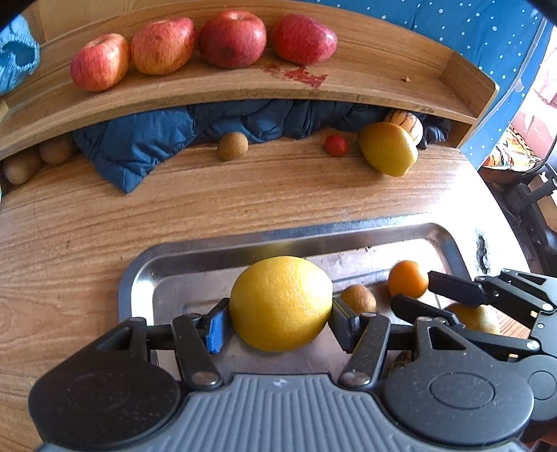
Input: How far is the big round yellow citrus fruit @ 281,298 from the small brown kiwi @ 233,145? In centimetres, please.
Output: 16.2
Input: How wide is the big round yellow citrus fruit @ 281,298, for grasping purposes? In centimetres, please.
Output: 5.2
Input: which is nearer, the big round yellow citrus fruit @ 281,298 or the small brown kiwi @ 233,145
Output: big round yellow citrus fruit
